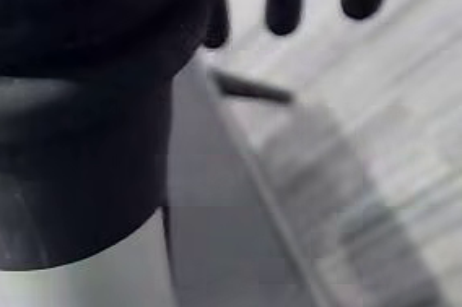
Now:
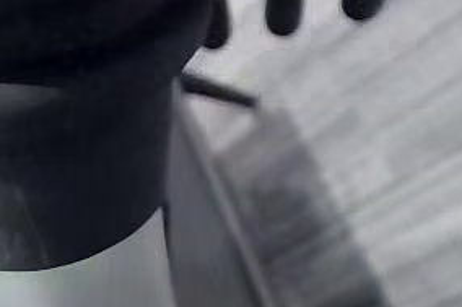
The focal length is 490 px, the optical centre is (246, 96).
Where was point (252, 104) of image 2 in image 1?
[288, 101]
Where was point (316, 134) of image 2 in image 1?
[360, 128]
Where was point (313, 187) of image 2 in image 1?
[359, 183]
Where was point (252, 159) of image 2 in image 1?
[293, 155]
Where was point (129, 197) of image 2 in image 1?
on the gripper
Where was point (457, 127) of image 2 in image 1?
out of view
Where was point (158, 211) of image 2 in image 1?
on the gripper
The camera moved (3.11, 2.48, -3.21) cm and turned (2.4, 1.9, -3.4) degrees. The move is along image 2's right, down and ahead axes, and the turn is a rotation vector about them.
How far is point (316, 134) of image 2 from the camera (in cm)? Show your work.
In image 1: (360, 128)
Lens distortion: small
With the camera's turn undone = (360, 128) rotated by (-2.4, -1.9, 3.4) degrees = (341, 155)
Disparity in x = 341 − 316 = 25 px
Pixels from centre = 341 − 246 = 95 px
Depth = (focal length × move right − pixels from centre × move ahead) ÷ disparity = (490 × 3.11 − 95 × (-3.21)) ÷ 25 = (1523.9 − (-304.95)) ÷ 25 = 1828.85 ÷ 25 = 73.2 cm
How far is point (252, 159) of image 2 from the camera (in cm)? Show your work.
In image 1: (293, 155)
Lens distortion: small
With the camera's turn undone = (293, 155) rotated by (-2.4, -1.9, 3.4) degrees = (273, 178)
Disparity in x = 273 − 252 = 21 px
Pixels from centre = 273 − 246 = 27 px
Depth = (focal length × move right − pixels from centre × move ahead) ÷ disparity = (490 × 3.11 − 27 × (-3.21)) ÷ 21 = (1523.9 − (-86.67)) ÷ 21 = 1610.57 ÷ 21 = 76.7 cm
